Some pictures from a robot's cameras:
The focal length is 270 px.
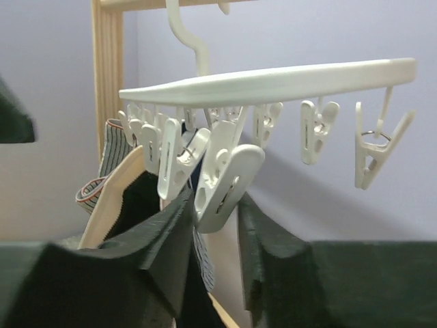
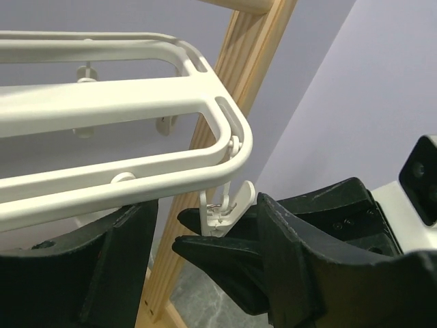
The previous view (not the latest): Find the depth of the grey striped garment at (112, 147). About 33.8 cm.
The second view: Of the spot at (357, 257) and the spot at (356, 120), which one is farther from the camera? The spot at (356, 120) is farther.
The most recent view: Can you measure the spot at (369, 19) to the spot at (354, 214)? That's roughly 57.5 cm.
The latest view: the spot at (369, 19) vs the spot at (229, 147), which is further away The more distant is the spot at (369, 19).
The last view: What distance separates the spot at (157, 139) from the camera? Depth: 45.6 cm.
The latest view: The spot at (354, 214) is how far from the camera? I'd say 16.7 cm.
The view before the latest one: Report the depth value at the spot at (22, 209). Roughly 64.0 cm.
